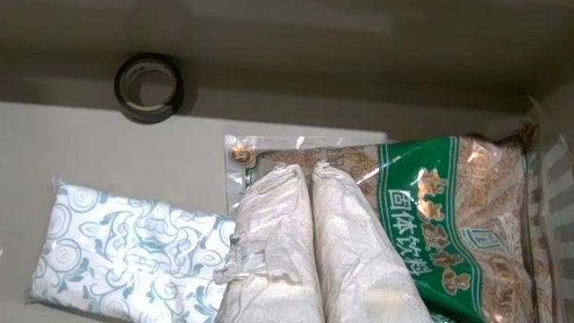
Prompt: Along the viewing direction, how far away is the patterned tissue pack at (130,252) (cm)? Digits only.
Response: 46.0

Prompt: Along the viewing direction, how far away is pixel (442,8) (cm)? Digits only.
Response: 41.3

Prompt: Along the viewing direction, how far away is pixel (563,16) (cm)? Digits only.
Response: 41.5

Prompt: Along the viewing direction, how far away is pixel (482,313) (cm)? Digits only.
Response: 43.5

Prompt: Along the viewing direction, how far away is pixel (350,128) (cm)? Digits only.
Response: 54.2

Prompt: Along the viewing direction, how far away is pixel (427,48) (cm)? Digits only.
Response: 48.0

